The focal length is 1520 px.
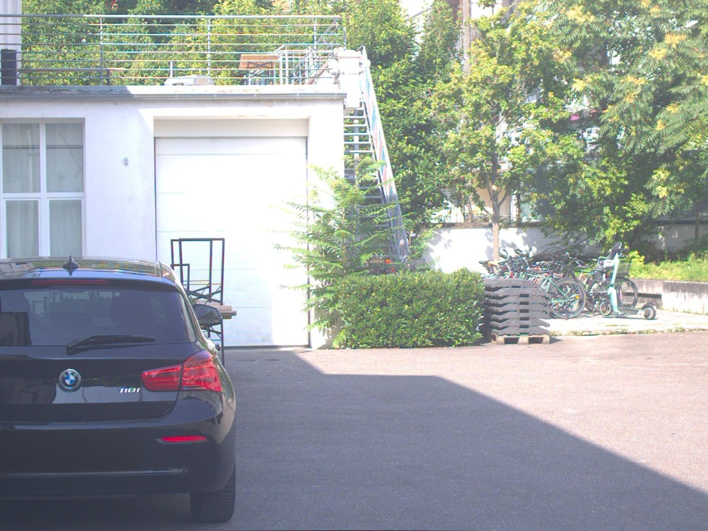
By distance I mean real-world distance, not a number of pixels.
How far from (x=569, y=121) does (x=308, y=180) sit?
801cm

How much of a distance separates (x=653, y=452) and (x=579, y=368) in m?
7.57

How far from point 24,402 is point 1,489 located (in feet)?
1.42

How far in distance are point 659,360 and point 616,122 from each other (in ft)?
43.5

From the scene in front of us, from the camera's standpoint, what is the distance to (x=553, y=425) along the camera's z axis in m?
12.6

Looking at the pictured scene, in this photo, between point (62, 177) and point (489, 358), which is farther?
point (62, 177)

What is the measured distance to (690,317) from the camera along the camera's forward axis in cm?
2676

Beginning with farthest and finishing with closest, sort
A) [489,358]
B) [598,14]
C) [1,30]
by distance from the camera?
[598,14] → [1,30] → [489,358]

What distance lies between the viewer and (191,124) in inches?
946

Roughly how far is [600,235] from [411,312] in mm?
15116

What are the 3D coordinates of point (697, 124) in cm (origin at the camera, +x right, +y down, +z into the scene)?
(658, -268, 2911)

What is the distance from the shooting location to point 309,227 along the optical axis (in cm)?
2436

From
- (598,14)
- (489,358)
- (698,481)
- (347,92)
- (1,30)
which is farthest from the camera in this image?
(598,14)

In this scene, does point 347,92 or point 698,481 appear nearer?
point 698,481

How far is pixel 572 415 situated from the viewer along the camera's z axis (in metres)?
13.3

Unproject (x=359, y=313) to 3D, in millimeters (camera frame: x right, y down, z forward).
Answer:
(75, 700, 22098)

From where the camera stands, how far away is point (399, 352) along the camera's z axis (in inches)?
819

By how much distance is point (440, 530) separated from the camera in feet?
26.6

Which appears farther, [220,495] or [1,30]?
[1,30]

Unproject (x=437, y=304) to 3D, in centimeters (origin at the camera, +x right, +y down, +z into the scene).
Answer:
(120, 56, 2184)

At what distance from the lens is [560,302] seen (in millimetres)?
26627

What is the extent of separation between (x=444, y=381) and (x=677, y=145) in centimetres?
1485

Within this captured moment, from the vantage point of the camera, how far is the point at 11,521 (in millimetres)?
7873
